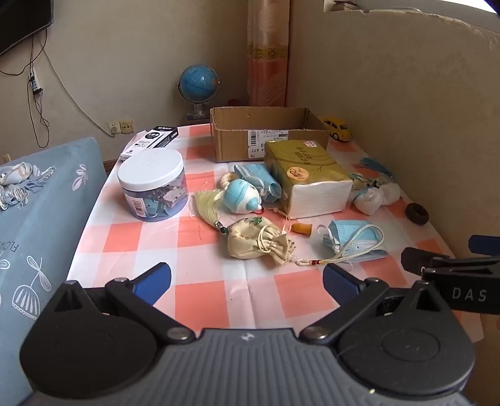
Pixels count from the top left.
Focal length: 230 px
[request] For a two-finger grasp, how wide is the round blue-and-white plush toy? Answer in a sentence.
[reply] The round blue-and-white plush toy is approximately 49 millimeters in width.
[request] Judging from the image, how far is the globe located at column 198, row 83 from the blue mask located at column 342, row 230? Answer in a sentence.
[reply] The globe located at column 198, row 83 and the blue mask located at column 342, row 230 sit about 1047 millimeters from each other.
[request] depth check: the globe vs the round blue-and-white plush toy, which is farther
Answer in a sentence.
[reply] Comparing the globe with the round blue-and-white plush toy, the object at greater depth is the globe.
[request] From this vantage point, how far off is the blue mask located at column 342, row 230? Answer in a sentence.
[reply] The range from the camera to the blue mask located at column 342, row 230 is 258 millimeters.
